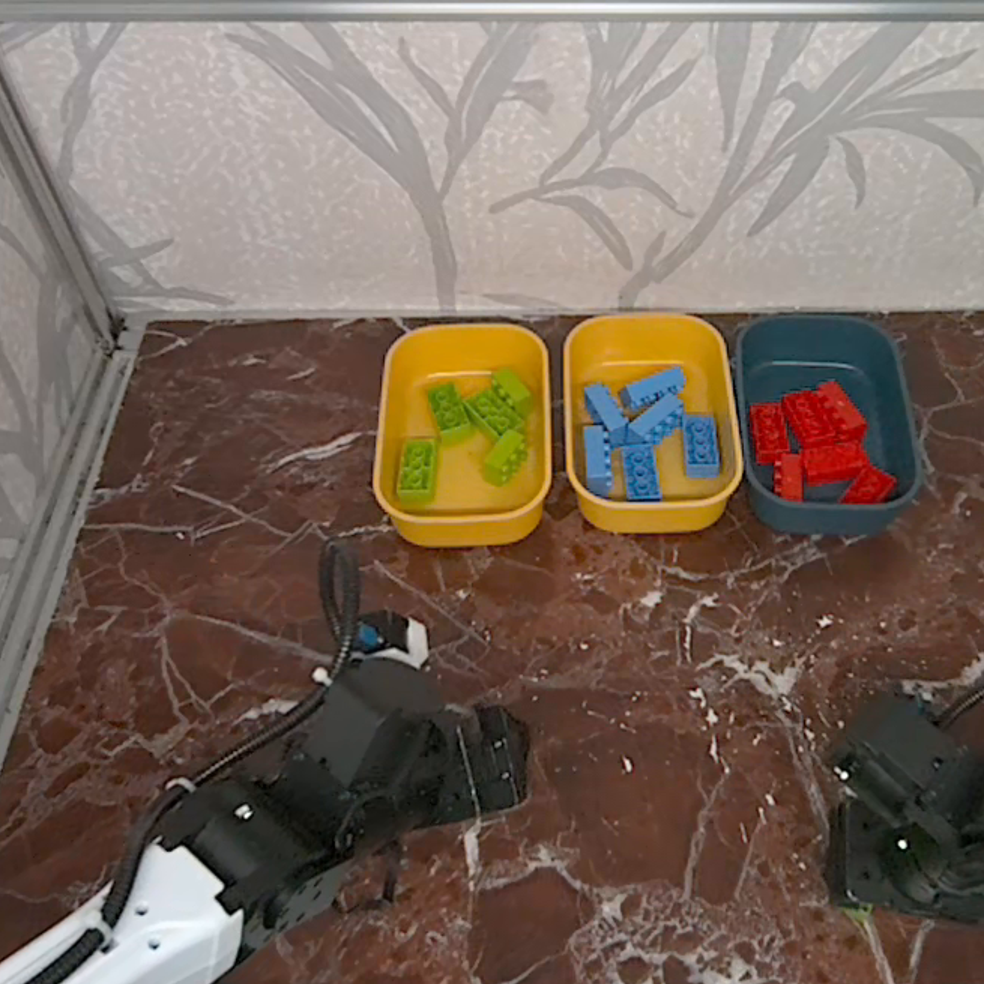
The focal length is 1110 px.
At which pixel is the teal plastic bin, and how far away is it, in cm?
(881, 386), 113.7 cm
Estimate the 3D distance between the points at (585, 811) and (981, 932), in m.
0.31
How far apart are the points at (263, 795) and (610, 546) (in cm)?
48.0
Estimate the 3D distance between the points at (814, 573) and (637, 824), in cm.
29.0
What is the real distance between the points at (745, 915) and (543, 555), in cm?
35.9
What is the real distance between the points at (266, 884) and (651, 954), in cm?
36.8
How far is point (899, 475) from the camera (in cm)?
106.0
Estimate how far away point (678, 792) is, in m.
0.90
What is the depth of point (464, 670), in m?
0.96
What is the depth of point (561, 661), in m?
0.97
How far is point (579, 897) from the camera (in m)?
0.84
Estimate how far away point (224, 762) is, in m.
0.63
